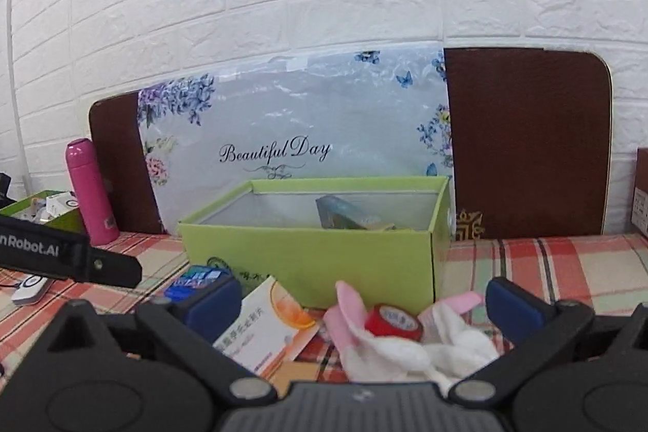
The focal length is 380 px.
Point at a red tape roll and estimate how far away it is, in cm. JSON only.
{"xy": [394, 323], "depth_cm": 29.1}
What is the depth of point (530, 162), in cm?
44.2
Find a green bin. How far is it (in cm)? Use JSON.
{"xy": [309, 259], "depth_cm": 34.6}
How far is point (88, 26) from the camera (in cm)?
55.2
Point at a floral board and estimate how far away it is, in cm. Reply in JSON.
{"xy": [289, 140], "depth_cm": 50.2}
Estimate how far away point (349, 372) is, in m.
0.272
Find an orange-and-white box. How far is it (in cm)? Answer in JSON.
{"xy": [263, 328], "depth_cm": 29.1}
